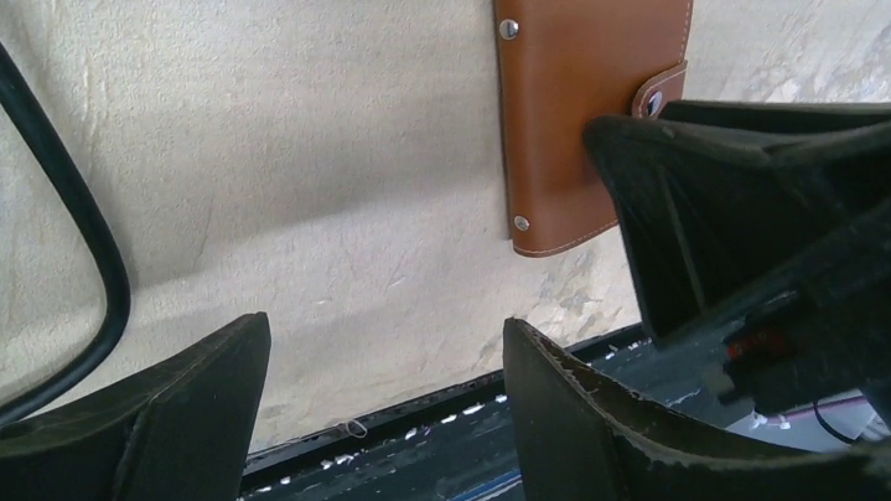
* **fingertip-to-brown card holder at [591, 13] distance:** 12.6 cm
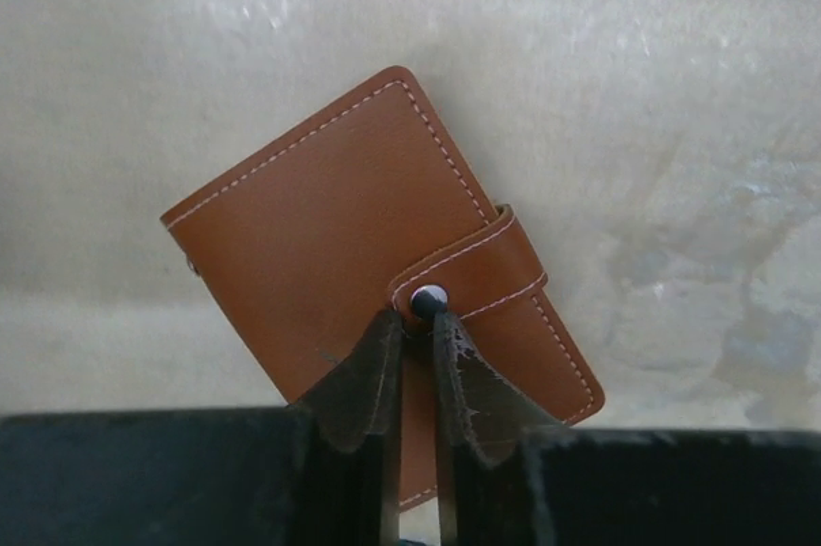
* **fingertip-to-brown card holder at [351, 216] distance:** 3.4 cm
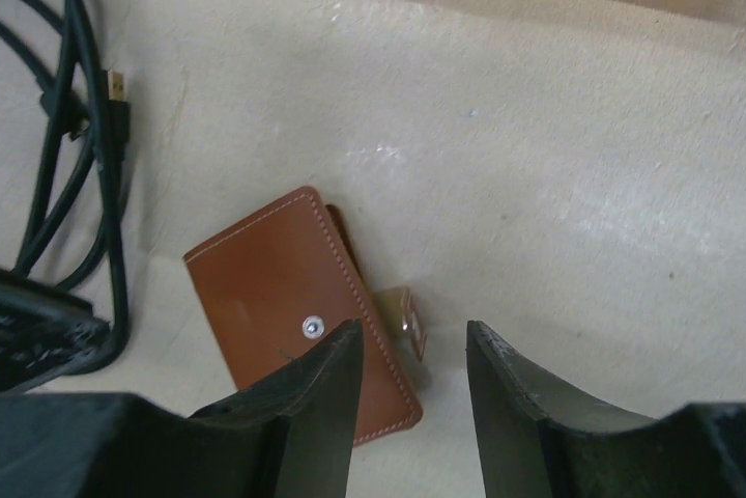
* **fingertip-to-brown card holder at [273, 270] distance:** 7.1 cm
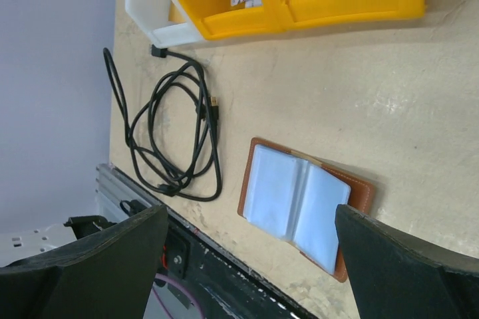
* **fingertip-to-brown cover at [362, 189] distance:** 14.9 cm
